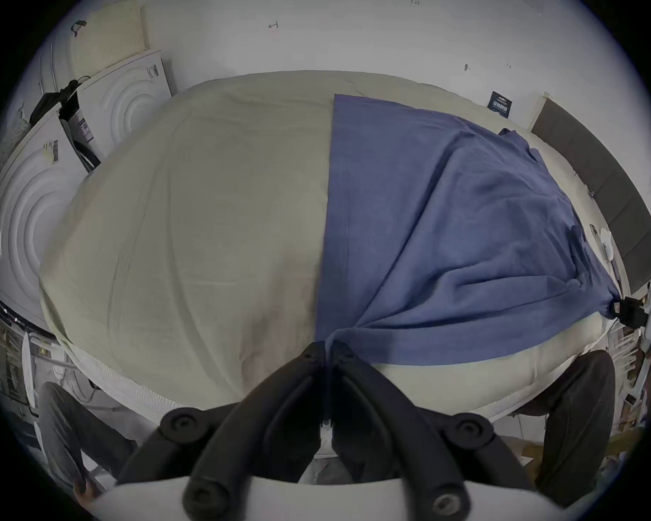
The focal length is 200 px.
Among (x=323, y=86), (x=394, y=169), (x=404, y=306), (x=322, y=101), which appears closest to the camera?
(x=404, y=306)

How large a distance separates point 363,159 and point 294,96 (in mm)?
308

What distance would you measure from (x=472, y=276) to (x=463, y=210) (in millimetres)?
88

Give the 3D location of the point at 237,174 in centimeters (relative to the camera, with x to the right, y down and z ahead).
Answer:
(-10.6, -10.3, 21.4)

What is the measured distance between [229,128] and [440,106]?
0.561 meters

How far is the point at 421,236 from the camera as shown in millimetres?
195

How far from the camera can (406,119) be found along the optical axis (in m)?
0.292

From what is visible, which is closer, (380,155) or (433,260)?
(433,260)

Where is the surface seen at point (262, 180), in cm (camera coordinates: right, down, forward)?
(-7.1, -9.0, 20.8)

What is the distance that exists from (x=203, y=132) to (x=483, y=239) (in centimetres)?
48.3

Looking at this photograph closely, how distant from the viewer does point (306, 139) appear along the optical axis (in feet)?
0.814

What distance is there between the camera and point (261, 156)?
0.229 metres

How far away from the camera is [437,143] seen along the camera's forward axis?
25.5cm

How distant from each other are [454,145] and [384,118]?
0.427 ft

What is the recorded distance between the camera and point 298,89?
0.398 m

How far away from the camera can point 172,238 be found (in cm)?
17.5

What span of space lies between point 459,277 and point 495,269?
60 mm

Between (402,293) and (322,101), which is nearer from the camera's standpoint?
(402,293)

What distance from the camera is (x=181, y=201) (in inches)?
7.79

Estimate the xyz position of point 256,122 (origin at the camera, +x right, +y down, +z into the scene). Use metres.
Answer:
(-0.121, -0.239, 0.284)

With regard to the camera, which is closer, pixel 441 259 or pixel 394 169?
pixel 441 259

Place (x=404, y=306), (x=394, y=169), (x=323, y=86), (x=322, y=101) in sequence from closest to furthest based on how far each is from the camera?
(x=404, y=306), (x=394, y=169), (x=322, y=101), (x=323, y=86)

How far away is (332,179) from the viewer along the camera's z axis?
0.211 metres
